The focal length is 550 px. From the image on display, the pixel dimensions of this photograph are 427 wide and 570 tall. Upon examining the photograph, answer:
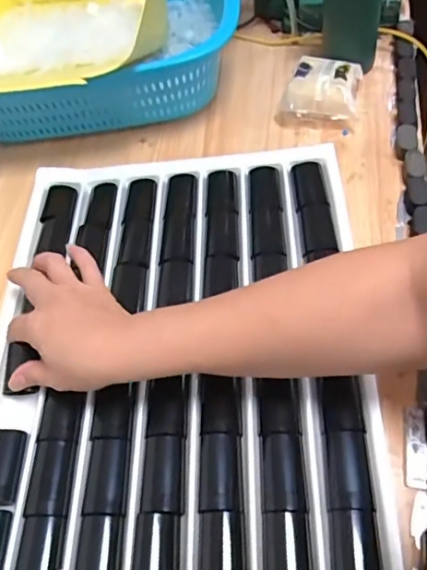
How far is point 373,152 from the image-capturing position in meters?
0.599

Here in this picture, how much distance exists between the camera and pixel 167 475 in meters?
0.419

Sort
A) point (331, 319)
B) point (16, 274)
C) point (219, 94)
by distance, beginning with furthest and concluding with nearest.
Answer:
point (219, 94) > point (16, 274) > point (331, 319)

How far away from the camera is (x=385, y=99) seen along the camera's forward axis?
2.159ft

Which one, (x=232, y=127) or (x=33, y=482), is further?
(x=232, y=127)

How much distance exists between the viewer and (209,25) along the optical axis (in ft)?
2.369

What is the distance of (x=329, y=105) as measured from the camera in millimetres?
610

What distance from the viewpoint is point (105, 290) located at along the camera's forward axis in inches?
18.25

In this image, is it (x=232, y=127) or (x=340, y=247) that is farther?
(x=232, y=127)

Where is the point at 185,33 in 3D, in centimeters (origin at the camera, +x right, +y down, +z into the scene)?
(-3.7, -33.4, 72.2)

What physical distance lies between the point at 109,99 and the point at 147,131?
0.069 meters

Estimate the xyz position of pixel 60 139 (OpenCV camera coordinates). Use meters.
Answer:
(-0.192, -0.182, 0.680)

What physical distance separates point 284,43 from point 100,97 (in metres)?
0.280

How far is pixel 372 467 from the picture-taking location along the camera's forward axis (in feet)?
1.349

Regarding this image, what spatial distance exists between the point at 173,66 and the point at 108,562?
471 mm

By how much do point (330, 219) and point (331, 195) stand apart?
0.102 ft

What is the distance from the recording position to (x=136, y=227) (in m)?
0.566

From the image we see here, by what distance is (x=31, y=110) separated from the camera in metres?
0.624

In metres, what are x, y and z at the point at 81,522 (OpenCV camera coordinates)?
(-0.098, 0.177, 0.408)

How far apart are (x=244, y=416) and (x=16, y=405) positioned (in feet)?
0.663

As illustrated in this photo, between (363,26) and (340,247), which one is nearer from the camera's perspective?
(340,247)

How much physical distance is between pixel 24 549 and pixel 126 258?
267 millimetres

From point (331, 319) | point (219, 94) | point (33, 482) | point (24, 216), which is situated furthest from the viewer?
point (219, 94)
